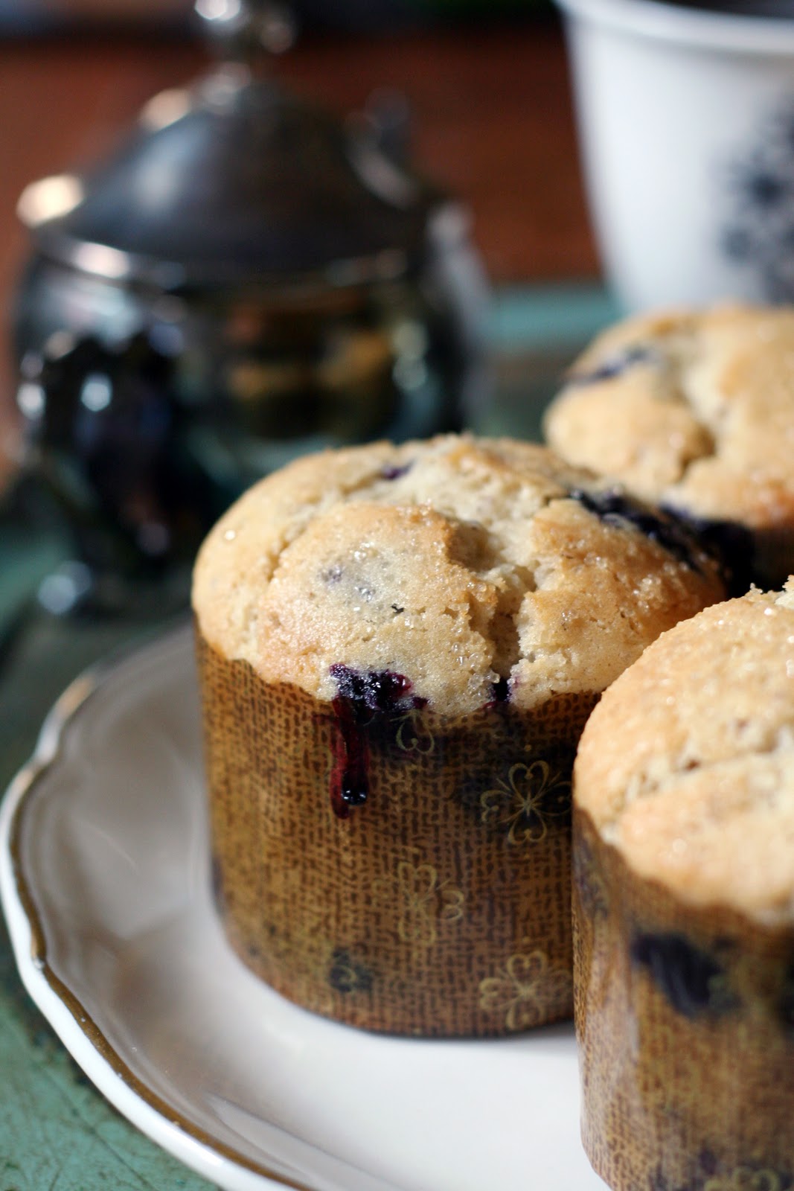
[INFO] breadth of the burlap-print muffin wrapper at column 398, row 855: 0.056m
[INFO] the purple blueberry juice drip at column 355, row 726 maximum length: 0.019m
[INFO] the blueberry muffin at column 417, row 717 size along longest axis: 0.077m
